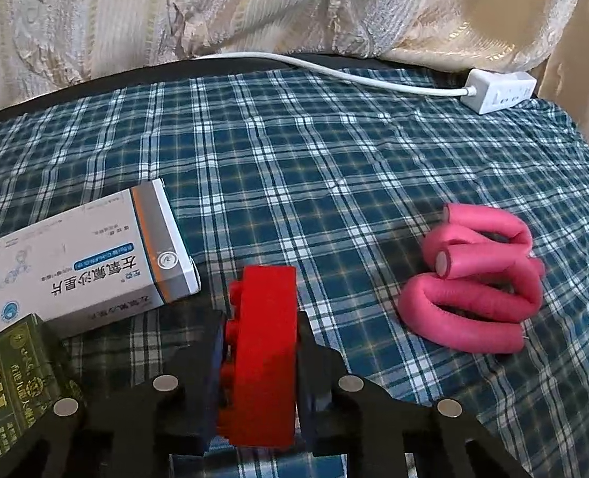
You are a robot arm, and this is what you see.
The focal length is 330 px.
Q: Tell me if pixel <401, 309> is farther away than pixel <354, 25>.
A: No.
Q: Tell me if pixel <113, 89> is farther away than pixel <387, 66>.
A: No.
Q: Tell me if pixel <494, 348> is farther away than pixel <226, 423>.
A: Yes.
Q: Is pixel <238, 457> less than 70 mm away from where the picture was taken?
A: No.
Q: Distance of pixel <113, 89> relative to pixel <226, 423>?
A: 314 mm.
